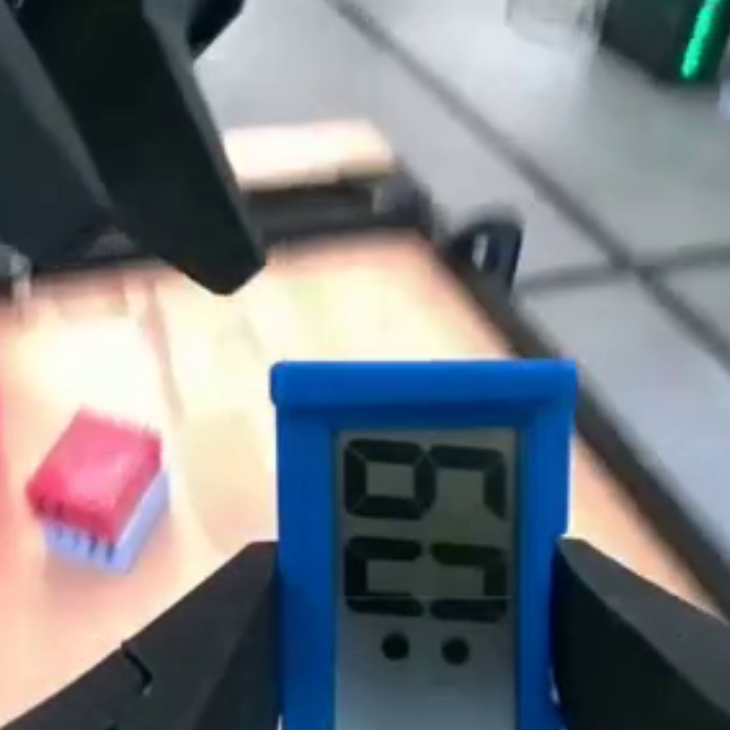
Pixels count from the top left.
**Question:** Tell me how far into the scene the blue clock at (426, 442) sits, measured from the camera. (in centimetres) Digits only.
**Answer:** 10.0

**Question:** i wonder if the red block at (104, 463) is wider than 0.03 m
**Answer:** Yep

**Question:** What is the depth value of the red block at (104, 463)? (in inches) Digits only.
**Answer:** 16.1

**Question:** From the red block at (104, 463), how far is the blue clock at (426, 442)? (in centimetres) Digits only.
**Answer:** 33.3

